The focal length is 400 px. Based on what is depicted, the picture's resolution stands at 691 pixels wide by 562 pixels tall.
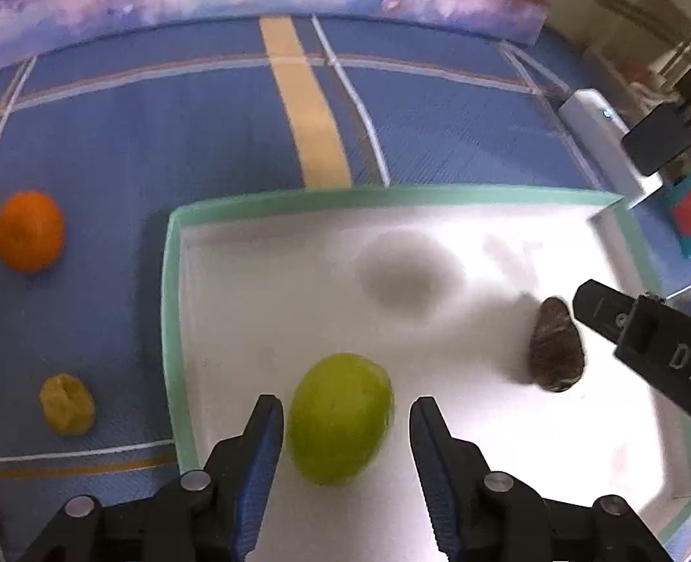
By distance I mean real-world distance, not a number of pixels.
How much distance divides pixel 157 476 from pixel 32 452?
0.063 meters

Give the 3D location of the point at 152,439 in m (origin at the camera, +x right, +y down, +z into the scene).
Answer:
(-0.080, 0.065, 0.142)

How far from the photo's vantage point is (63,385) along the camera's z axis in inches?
4.95

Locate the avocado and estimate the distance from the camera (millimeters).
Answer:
(555, 347), 167 millimeters

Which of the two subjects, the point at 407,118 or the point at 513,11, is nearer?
the point at 407,118

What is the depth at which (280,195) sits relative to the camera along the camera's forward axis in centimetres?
16.6

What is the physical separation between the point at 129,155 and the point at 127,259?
0.063 m

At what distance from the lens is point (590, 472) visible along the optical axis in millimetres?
176

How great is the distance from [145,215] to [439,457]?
168 mm

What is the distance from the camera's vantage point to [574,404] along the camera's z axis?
191mm

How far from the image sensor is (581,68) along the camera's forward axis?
38.7 cm

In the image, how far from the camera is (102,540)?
55mm

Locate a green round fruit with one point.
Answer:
(340, 419)

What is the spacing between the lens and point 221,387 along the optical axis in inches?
6.08

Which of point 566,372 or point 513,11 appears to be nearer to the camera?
point 566,372

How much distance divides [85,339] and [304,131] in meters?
0.157

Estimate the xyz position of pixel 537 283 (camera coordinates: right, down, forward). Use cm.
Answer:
(11.4, 0.1, 21.7)

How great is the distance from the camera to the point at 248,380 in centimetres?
15.8

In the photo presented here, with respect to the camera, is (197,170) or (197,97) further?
(197,97)
